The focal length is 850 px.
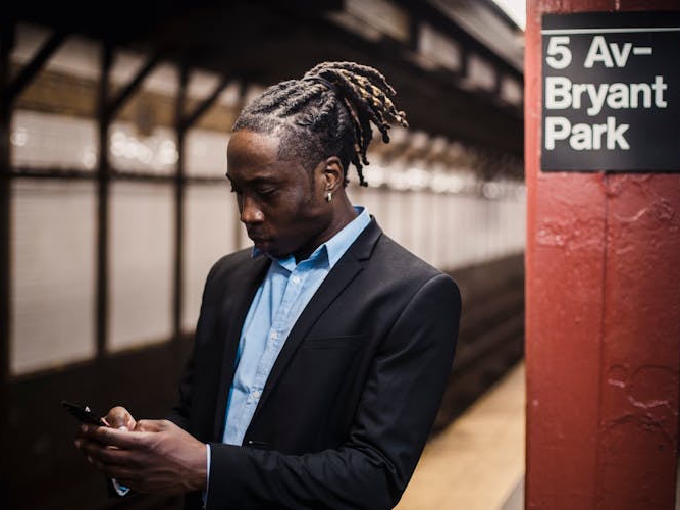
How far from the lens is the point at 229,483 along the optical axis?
5.42 feet

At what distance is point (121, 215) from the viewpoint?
6702 millimetres

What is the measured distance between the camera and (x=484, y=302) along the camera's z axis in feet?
69.3

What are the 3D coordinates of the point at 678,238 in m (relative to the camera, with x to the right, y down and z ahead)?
(1.00, -0.05, 2.50)

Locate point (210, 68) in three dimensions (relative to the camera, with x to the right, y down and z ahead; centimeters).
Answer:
(-120, -173, 785)

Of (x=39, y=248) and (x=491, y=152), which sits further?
(x=491, y=152)

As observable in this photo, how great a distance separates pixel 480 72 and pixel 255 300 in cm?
911

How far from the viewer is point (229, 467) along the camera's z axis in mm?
1656

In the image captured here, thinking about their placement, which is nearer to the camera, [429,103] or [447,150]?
[429,103]

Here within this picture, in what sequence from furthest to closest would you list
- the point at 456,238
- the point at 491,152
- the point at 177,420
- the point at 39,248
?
the point at 491,152
the point at 456,238
the point at 39,248
the point at 177,420

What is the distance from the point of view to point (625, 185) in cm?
255

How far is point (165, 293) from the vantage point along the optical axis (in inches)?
295

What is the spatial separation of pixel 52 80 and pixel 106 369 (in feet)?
7.40

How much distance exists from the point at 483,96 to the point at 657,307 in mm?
9612

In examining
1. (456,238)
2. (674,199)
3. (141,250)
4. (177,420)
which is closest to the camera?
(177,420)

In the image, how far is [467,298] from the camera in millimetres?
19735

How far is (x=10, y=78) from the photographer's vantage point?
5485mm

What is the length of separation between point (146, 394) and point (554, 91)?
549 centimetres

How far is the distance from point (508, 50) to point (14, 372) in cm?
599

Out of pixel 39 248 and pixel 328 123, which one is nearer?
pixel 328 123

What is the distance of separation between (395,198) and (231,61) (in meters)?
6.67

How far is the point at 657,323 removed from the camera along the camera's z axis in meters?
2.52

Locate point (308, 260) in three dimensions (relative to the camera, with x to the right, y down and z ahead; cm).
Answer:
(-7, 1, 185)
